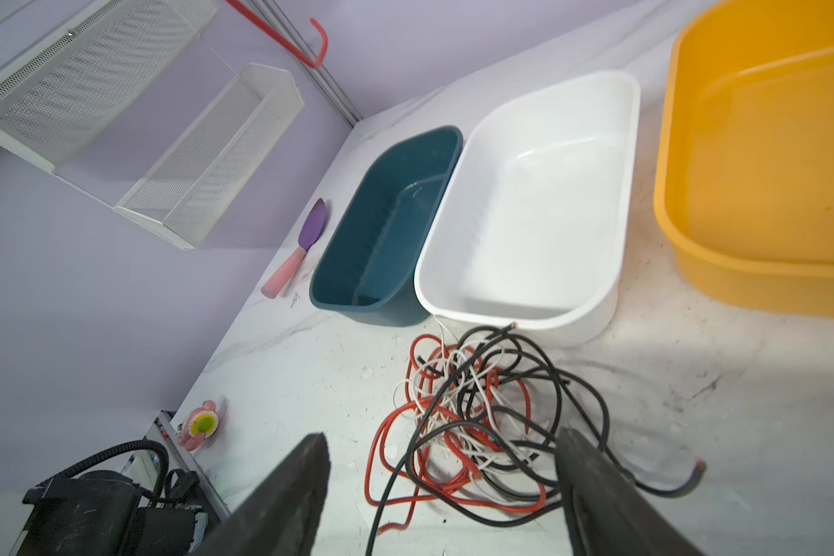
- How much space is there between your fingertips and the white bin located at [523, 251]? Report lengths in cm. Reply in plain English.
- Straight-line range from the fingertips to the white bin located at [523, 251]: 23.9 centimetres.
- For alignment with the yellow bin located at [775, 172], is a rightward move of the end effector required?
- Yes.
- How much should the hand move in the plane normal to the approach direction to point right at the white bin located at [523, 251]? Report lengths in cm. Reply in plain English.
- To line the gripper up with the white bin located at [523, 251] in its own frame, it should move 8.6 centimetres to the right and 3.9 centimetres down.
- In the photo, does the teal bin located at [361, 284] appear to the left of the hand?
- Yes.
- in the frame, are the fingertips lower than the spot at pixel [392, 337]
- Yes.
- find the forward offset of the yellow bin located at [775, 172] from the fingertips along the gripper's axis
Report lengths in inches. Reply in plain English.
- To be level with the yellow bin located at [775, 172], the gripper must still advance 6.5 inches.
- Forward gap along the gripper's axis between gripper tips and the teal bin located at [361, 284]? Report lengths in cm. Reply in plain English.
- The forward offset of the teal bin located at [361, 284] from the gripper's fingertips along the gripper's axis is 30.5 centimetres.
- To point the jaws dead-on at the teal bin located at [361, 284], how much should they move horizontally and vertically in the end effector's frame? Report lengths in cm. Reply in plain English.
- The in-plane displacement from the gripper axis to the teal bin located at [361, 284] amounts to 9.9 centimetres to the left and 12.1 centimetres down.
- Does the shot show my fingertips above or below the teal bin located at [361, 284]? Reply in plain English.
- In the shot, the fingertips are below the teal bin located at [361, 284].
